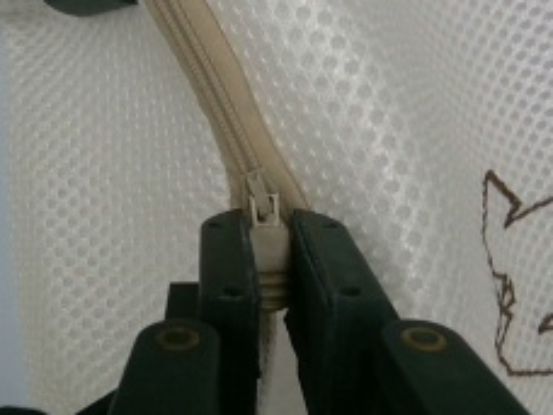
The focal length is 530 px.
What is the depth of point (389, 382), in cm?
6.6
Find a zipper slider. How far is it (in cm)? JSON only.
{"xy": [270, 236], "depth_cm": 9.6}
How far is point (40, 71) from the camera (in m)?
0.16
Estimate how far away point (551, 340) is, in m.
0.15
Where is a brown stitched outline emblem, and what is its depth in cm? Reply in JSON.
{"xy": [503, 282], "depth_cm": 15.3}
